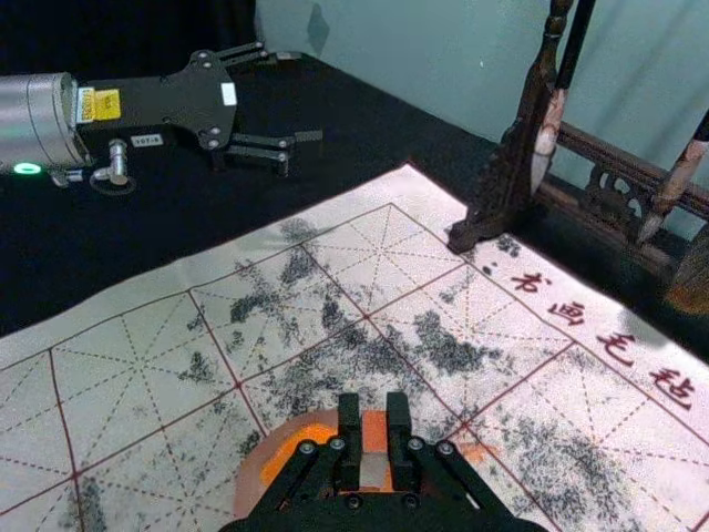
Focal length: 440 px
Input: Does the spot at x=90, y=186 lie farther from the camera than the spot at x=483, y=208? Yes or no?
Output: yes
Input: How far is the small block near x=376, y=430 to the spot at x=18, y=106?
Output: 26.3 centimeters
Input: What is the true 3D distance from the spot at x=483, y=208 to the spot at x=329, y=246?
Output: 12.8 centimeters
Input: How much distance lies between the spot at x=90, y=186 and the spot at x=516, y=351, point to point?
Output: 43.5 centimeters
